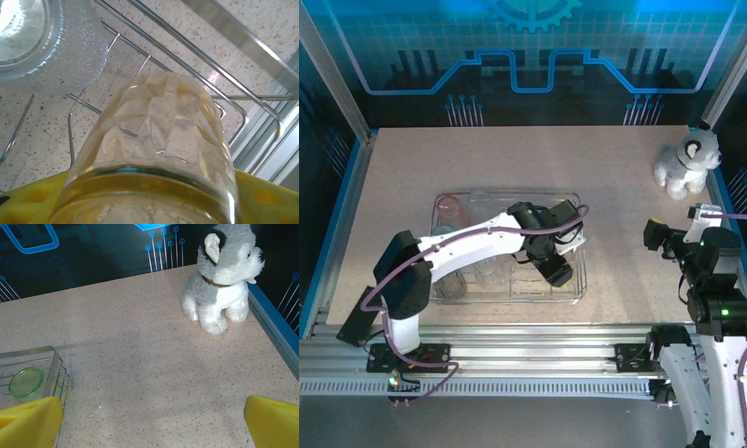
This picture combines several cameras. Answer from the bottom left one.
**Question:** Move the jaws to point at the plush toy seen at (224, 280): how far each way? I need it in cm. Use signs: + is left and down.
**Answer:** [-13.5, -1.9]

**Question:** Which direction and how far sideways to align the fingertips with the green cup seen at (27, 382)? I need it in cm. Positive means left.
**Answer:** +20.8

**Question:** I need the approach-axis distance from the fingertips to the plush toy seen at (224, 280). I need it in cm.
**Answer:** 28.1

**Question:** What's the camera depth reading for the green cup seen at (27, 382)? I need it in cm.
**Answer:** 30.3

